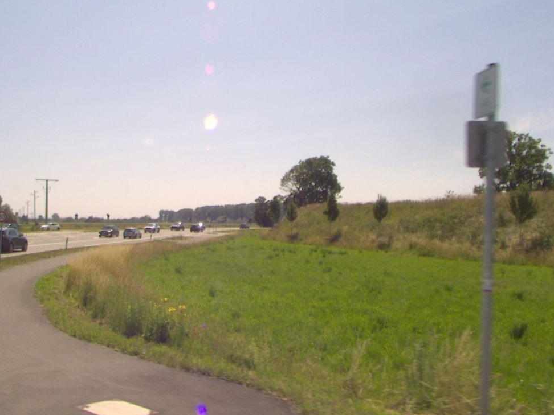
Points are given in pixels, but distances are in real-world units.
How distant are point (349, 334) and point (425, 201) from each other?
5467 centimetres

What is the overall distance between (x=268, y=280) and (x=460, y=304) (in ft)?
30.2

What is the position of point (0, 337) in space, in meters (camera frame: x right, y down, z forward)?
(-4.90, 2.22, 9.30)

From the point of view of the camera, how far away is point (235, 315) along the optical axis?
17.4m

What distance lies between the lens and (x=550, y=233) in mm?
48333

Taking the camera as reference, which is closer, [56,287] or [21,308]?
[21,308]

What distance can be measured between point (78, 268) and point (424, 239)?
4616 cm

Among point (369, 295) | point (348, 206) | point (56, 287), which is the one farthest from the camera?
point (348, 206)

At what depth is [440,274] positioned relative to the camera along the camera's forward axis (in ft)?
118

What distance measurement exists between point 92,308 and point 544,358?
11.3 m

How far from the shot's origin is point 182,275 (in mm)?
30164

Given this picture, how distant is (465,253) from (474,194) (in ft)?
41.6

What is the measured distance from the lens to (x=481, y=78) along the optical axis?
399 centimetres

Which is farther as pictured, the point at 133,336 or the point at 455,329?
the point at 455,329

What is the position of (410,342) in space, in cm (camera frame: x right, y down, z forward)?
(342, 342, 1510)

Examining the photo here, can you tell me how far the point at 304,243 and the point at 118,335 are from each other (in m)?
66.4

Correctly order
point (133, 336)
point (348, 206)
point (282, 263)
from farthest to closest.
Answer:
point (348, 206) → point (282, 263) → point (133, 336)

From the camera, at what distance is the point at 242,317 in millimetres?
17503

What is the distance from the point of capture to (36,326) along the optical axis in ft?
35.7

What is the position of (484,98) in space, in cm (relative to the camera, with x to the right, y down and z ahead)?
(136, -69, 398)

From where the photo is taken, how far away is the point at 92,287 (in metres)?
15.2

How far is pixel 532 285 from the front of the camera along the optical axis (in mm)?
30874

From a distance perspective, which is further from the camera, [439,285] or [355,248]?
[355,248]
